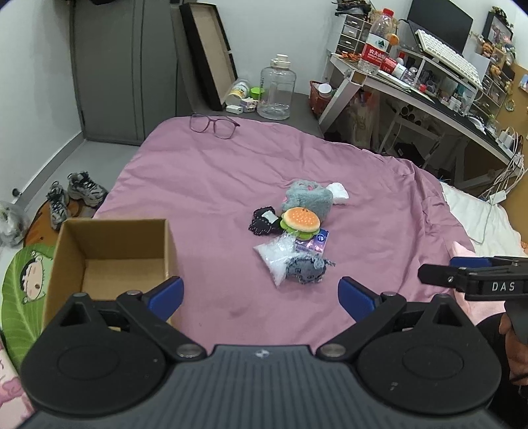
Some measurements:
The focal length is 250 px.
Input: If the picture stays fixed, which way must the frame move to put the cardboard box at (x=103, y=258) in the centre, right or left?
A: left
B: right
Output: A
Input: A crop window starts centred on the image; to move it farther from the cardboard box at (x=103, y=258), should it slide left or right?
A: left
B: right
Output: B
